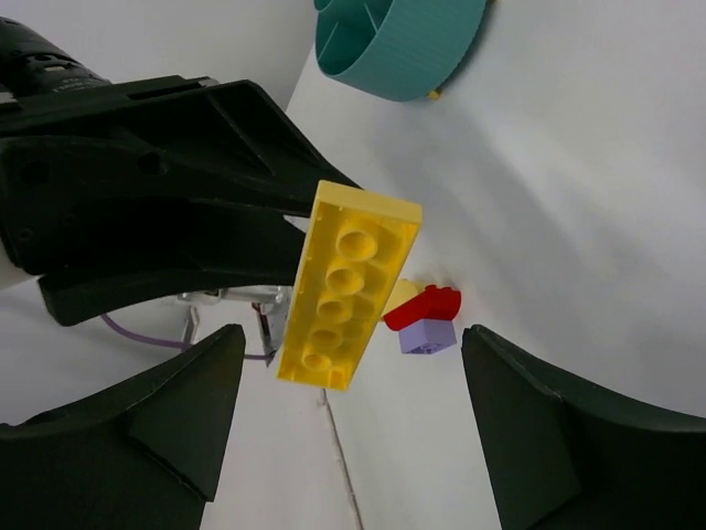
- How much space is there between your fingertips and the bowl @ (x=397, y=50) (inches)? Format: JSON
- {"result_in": 10.4}
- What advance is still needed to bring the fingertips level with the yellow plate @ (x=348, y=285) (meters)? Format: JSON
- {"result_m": 0.011}
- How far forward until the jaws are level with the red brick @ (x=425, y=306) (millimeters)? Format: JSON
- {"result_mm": 114}
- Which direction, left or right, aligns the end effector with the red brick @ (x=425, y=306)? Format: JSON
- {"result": "right"}
